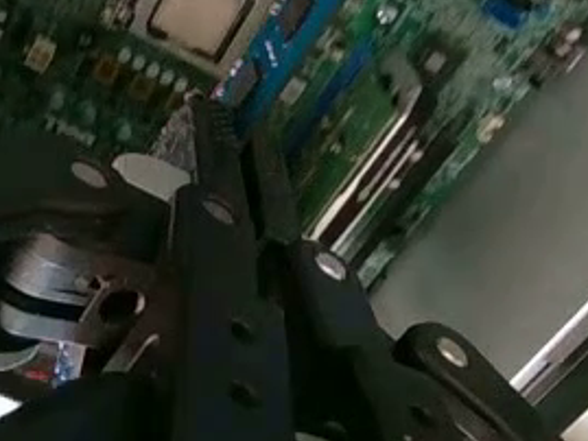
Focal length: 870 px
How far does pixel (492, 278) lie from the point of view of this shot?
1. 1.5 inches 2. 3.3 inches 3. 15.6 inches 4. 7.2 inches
3
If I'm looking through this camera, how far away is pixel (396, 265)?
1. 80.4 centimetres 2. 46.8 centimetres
2
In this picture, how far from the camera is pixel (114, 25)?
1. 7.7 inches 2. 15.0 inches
2
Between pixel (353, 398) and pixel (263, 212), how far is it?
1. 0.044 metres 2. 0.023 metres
1
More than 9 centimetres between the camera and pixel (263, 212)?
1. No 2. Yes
2
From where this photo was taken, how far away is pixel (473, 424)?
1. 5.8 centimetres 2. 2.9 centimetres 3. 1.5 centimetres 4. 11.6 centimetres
4
